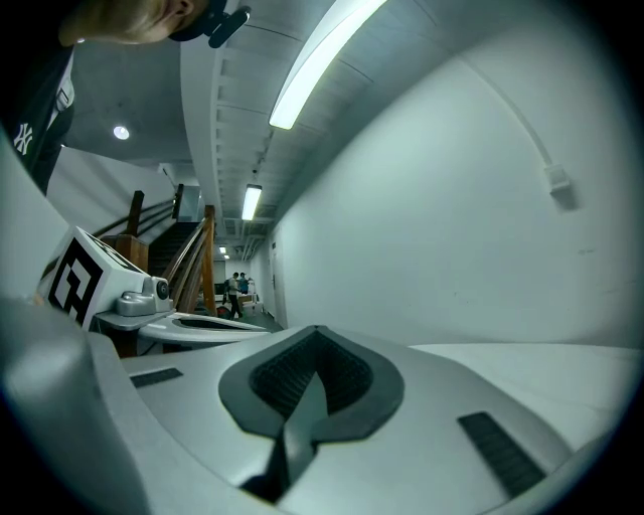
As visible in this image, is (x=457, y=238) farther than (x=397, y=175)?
No

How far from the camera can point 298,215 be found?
6.549 feet

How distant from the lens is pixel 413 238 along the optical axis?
2.327 feet

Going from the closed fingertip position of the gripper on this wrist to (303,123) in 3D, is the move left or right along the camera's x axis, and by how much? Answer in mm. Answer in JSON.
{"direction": "left", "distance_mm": 181}

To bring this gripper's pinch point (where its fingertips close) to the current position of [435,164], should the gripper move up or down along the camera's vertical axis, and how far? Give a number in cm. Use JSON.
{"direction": "up", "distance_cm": 49.1}

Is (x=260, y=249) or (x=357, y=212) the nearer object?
(x=357, y=212)

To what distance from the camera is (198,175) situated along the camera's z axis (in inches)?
54.22

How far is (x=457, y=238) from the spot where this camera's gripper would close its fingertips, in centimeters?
72.6

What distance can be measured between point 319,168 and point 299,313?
187.2 cm

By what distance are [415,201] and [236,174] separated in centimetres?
218.1

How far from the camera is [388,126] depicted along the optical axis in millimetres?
746

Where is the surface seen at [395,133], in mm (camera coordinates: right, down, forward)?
(441, -736, 716)

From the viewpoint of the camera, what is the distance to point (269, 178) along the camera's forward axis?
79.71 inches

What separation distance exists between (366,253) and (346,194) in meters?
0.508

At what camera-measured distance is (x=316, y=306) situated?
1.621 m

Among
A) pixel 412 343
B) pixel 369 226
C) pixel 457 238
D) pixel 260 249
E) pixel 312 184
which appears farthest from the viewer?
pixel 260 249

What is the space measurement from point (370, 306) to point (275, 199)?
8.301ft

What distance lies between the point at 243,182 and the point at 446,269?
2.550 metres

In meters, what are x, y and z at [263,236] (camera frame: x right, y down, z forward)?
(-1.563, -0.492, 3.826)

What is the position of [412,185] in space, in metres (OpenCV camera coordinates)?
(0.467, -0.367, 0.688)

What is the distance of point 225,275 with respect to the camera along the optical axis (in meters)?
4.537

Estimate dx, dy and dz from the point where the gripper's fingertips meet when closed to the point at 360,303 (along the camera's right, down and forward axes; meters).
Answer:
(0.281, 0.290, 0.942)

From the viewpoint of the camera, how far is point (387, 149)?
784mm

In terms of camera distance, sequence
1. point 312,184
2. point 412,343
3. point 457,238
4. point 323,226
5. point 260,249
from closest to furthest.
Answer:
point 457,238
point 412,343
point 323,226
point 312,184
point 260,249

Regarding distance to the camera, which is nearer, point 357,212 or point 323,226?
point 357,212

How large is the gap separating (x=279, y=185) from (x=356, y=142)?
62.81 inches

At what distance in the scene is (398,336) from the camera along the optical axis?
77.0 centimetres
